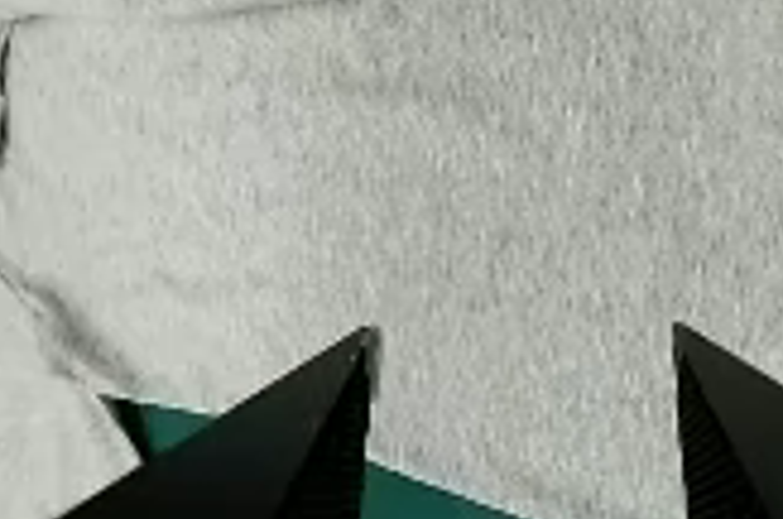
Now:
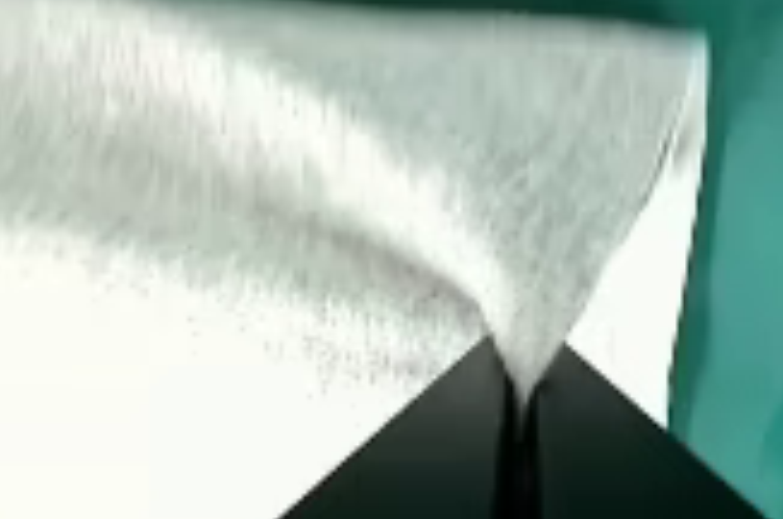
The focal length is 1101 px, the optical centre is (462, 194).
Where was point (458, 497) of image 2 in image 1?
on the gripper
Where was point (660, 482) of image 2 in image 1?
on the gripper
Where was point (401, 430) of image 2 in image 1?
on the gripper
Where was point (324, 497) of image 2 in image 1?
on the gripper
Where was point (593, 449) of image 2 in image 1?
on the gripper
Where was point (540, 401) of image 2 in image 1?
on the gripper
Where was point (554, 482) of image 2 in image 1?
on the gripper
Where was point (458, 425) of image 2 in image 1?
on the gripper
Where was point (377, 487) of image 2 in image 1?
on the gripper
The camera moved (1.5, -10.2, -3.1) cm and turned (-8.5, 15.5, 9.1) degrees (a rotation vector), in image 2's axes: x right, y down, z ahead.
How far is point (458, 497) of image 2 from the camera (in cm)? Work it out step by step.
Match in image 1: it moves with the camera, so can't triangulate
Depth ~ 11.3 cm
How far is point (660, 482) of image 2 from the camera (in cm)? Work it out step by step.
Match in image 1: it moves with the camera, so can't triangulate
Depth ~ 11.3 cm
